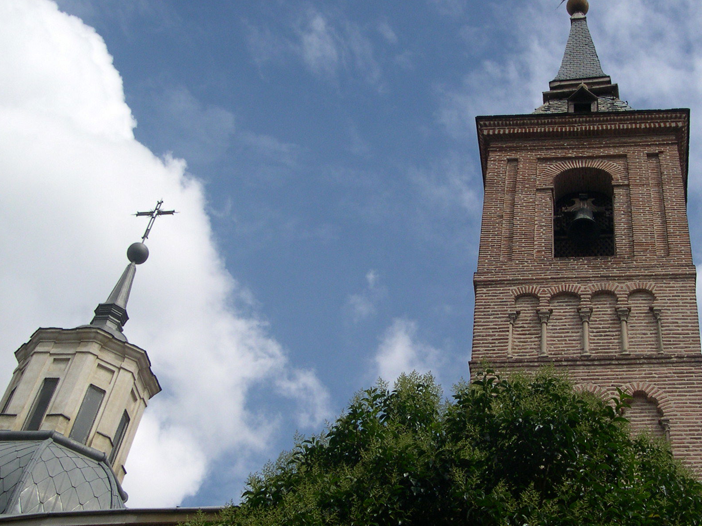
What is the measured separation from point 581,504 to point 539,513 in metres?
0.36

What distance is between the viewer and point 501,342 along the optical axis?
15979 millimetres

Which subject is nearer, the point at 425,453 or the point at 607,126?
the point at 425,453

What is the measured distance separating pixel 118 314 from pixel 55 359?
2.53 meters

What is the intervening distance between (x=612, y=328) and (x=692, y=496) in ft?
27.5

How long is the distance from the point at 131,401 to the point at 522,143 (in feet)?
43.8

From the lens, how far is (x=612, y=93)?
22.9 meters

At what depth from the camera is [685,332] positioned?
1540 centimetres

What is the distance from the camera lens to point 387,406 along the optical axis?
9025 mm

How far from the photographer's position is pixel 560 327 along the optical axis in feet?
52.9

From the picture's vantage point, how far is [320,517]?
7568mm

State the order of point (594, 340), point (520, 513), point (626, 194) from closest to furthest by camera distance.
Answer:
1. point (520, 513)
2. point (594, 340)
3. point (626, 194)

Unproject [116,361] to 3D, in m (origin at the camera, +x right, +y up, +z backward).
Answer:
(-6.31, -2.67, -26.82)

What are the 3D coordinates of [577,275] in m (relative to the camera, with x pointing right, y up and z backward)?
(3.90, -0.21, -16.85)

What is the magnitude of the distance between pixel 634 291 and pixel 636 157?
393 centimetres

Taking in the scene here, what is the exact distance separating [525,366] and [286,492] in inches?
312

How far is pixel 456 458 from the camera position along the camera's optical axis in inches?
308

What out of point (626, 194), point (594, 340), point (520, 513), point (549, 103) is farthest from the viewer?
point (549, 103)

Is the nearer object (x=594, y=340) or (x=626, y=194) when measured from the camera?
(x=594, y=340)

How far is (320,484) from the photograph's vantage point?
8037 mm

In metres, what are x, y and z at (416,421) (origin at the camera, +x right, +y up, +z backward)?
(0.59, -1.44, -8.82)

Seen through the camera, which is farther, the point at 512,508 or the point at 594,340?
the point at 594,340

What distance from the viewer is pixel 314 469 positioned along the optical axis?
8.42m
